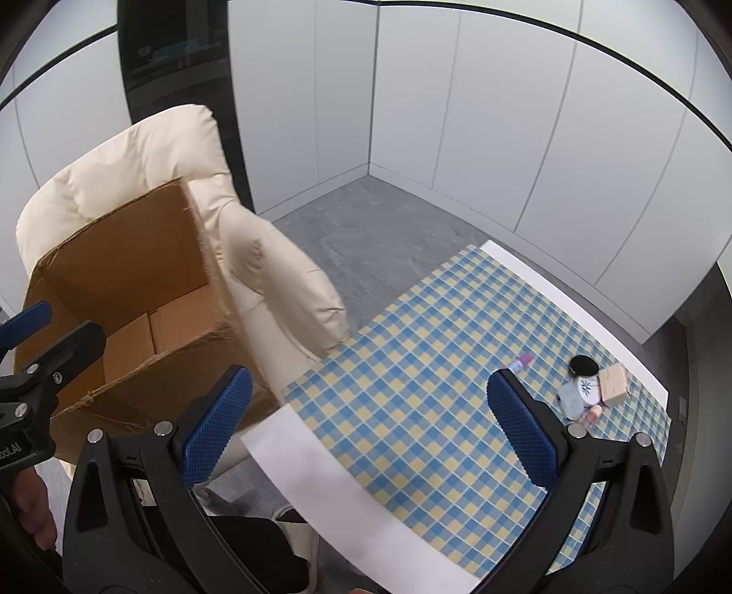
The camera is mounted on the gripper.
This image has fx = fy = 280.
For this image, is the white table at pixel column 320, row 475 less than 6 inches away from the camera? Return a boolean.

false

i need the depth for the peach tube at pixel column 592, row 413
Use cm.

roughly 27.5 centimetres

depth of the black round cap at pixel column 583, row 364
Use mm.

roughly 327 millimetres

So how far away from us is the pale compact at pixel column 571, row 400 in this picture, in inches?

roughly 11.6 inches

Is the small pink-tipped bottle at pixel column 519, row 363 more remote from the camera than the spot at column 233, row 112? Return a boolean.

false

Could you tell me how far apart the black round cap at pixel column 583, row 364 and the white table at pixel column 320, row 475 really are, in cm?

roughly 40.0 centimetres

